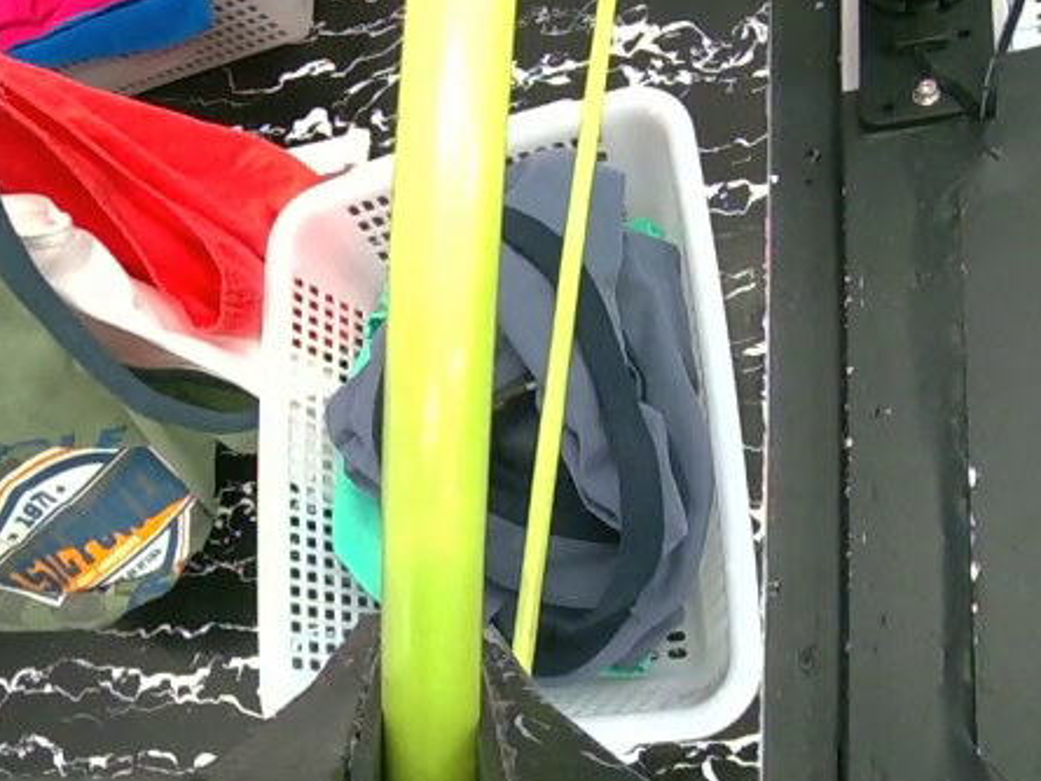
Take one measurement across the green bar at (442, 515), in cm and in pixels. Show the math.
Physical span ≈ 1.1 cm
Endpoints: (385, 514), (485, 517)
Apparent span = √((485 − 385)² + (517 − 514)²) = 100 px
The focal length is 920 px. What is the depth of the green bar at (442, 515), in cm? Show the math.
Depth = focal length × physical span / apparent span = 920 × 1.1 / 100 = 10.1 cm
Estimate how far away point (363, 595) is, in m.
0.567
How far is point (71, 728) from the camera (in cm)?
68.7
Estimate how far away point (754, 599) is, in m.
0.405
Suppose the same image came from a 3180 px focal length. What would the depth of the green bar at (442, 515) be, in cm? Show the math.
Depth = focal length × physical span / apparent span = 3180 × 1.1 / 100 = 35.0 cm
